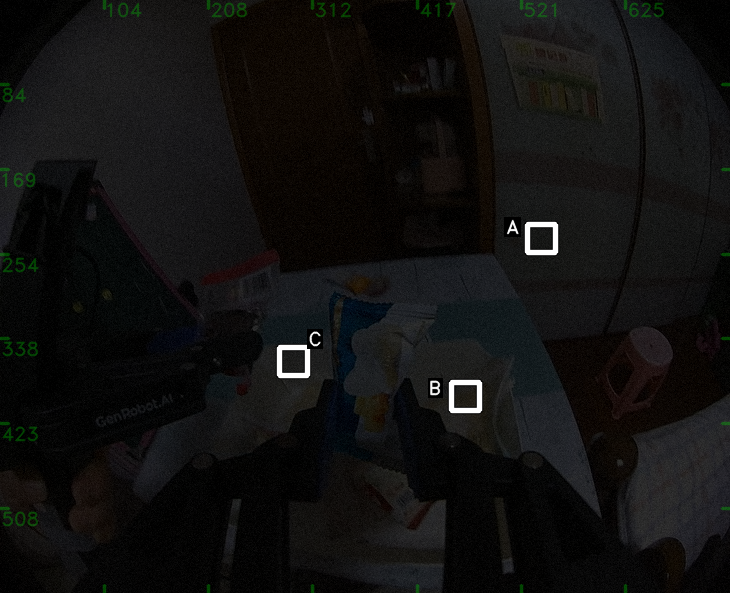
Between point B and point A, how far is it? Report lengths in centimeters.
94.9 centimetres
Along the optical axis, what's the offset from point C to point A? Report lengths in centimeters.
54.1 centimetres
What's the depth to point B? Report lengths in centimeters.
27.4 centimetres
